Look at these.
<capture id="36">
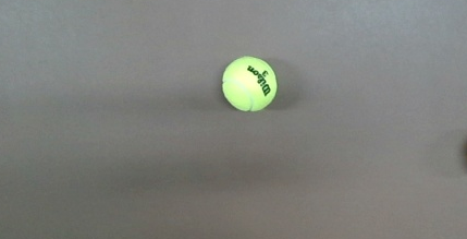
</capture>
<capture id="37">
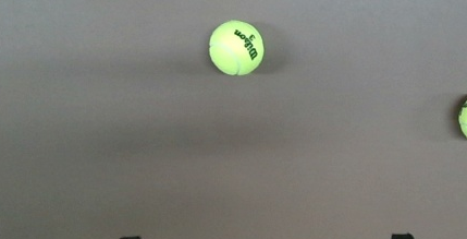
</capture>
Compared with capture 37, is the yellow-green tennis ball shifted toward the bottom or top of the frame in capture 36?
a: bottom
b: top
a
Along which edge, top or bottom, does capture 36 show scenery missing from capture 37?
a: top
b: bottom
a
